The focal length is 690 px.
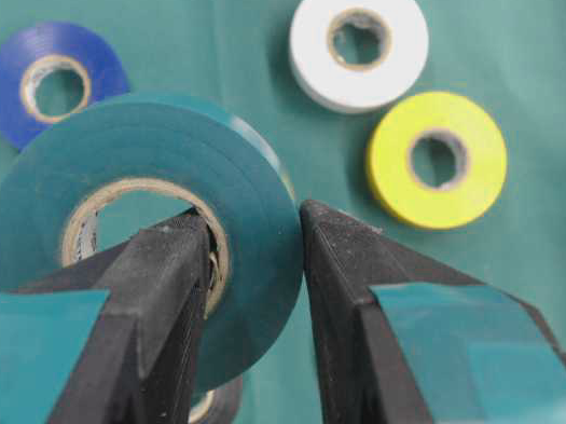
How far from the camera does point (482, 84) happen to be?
41.3 cm

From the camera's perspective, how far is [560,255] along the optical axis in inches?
16.04

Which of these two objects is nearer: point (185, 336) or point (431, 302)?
point (431, 302)

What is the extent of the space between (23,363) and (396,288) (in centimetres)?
4.8

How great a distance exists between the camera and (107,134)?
0.461 feet

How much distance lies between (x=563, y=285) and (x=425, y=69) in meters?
0.149

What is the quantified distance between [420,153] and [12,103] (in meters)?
0.233

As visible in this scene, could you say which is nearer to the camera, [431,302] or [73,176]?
[431,302]

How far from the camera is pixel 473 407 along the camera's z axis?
69mm

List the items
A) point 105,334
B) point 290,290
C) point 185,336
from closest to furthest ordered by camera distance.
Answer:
1. point 105,334
2. point 185,336
3. point 290,290

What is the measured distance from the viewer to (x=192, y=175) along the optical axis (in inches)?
5.71

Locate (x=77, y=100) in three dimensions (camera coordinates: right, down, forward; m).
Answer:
(-0.117, -0.063, 0.385)

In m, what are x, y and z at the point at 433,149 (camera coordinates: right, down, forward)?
(0.088, -0.037, 0.406)

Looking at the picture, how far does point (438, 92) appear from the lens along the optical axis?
1.284ft

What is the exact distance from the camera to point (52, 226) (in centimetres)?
14.5

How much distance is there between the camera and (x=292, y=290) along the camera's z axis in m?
0.158
